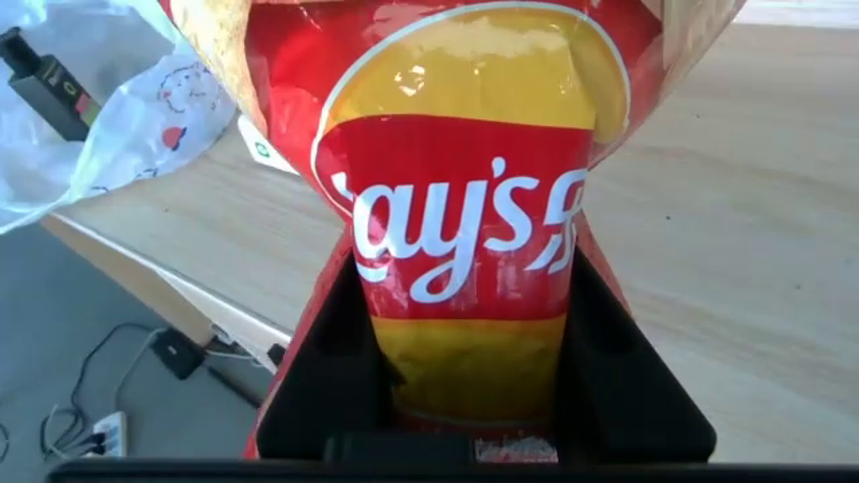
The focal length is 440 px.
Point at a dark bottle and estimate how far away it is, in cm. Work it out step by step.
Pixel: (43, 82)
Edge pixels: (27, 103), (62, 66)
Span in pixels = √((62 - 27)² + (103 - 66)²) = 51 px
Physical span ≈ 6.4 cm
Depth = focal length · physical span / span in pixels = 440 · 6.4 / 51 = 55.2 cm
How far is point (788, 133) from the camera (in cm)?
34.1
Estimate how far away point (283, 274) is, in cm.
38.0
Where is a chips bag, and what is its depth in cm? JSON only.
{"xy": [443, 108], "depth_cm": 6.6}
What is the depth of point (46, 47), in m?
0.580
